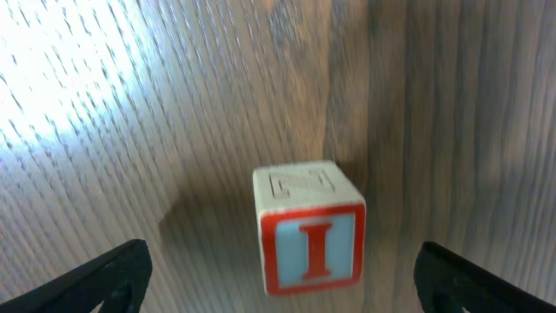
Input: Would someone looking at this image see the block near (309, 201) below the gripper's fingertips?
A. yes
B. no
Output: B. no
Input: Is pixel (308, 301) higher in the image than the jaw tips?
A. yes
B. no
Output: B. no
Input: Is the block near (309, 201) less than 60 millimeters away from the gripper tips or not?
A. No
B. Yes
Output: B. Yes
